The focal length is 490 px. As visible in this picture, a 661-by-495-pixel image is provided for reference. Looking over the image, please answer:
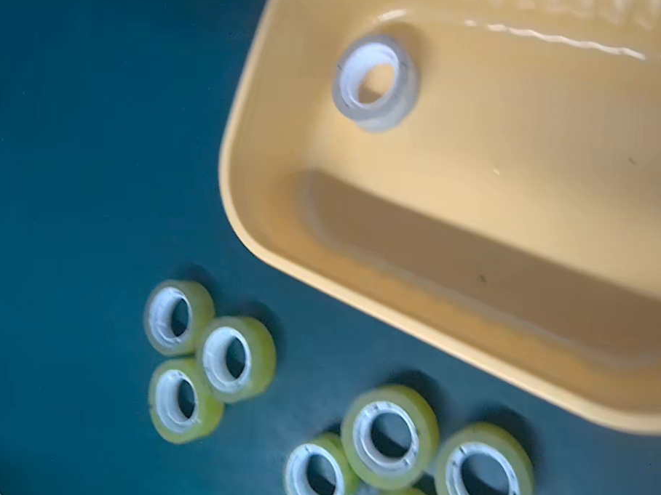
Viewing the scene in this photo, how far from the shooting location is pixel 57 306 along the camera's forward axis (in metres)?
0.405

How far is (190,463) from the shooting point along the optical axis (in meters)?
0.325

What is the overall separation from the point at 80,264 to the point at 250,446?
204 millimetres

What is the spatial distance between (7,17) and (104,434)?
0.372 m

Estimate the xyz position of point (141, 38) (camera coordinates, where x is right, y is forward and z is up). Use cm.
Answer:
(-14.4, 40.1, 14.9)

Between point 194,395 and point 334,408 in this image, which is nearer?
point 334,408

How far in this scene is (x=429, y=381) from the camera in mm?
261

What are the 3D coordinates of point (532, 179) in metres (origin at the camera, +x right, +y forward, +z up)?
(0.103, 0.248, 0.032)

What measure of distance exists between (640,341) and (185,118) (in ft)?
1.036

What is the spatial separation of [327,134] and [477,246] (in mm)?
107

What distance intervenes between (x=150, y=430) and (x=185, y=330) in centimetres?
7.4

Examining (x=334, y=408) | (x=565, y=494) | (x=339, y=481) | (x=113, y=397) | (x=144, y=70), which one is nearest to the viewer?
(x=565, y=494)

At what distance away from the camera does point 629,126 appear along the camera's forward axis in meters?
0.230

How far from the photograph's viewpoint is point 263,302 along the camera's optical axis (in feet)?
1.037

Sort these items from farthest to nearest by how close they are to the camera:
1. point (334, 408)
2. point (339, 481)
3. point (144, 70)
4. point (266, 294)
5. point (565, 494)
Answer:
point (144, 70) → point (266, 294) → point (334, 408) → point (339, 481) → point (565, 494)

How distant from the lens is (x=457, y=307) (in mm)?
256

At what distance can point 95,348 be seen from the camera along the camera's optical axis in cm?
38.1

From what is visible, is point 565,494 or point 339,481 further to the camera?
point 339,481

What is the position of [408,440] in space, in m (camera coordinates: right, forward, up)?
(0.044, 0.260, -0.100)

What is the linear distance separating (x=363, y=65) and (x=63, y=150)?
28.1 cm

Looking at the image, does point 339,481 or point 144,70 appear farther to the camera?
point 144,70

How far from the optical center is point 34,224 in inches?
17.02

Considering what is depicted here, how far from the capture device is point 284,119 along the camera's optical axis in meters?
0.273
